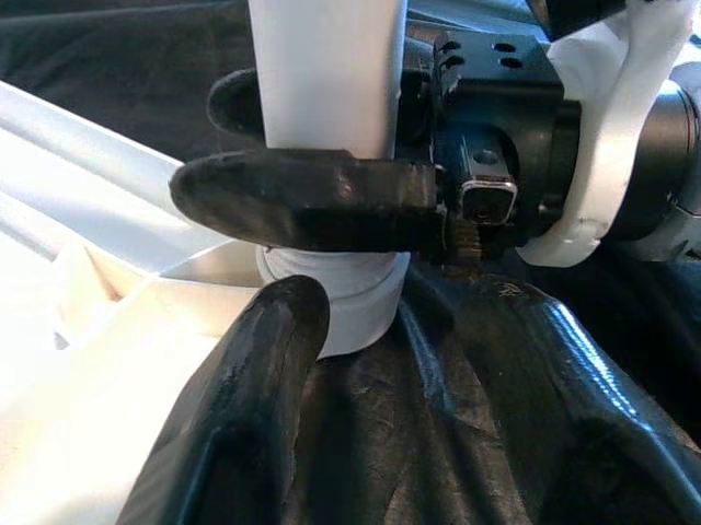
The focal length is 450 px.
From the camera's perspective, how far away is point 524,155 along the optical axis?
0.349 feet

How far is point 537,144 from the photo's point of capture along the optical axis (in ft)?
0.35

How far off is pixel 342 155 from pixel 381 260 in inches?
1.80

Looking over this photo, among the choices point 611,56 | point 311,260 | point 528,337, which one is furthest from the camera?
point 311,260

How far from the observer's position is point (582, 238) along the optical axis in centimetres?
11.5

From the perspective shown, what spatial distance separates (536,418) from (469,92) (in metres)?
0.07

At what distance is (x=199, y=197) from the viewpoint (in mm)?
106

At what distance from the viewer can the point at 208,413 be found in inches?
2.28

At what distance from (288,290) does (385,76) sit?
58 millimetres

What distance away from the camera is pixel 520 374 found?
70 millimetres

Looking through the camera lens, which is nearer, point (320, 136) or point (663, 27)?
point (663, 27)

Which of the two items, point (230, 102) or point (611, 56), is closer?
point (611, 56)

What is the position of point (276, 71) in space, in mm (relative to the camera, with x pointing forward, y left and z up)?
(107, 20, 46)

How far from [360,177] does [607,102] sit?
0.06 m

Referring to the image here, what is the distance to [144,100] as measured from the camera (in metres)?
0.30

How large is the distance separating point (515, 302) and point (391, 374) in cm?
10.1

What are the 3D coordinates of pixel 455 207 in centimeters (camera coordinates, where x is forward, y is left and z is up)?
(10.2, -2.2, 1.2)

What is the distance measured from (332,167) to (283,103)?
0.03 meters

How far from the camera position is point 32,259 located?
0.612 ft

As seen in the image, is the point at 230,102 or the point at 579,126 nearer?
the point at 579,126

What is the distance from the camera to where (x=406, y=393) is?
0.544ft

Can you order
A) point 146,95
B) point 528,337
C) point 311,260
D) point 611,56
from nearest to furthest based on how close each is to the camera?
point 528,337 < point 611,56 < point 311,260 < point 146,95

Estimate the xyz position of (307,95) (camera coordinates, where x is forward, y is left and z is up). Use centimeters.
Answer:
(10.7, 1.2, 4.0)
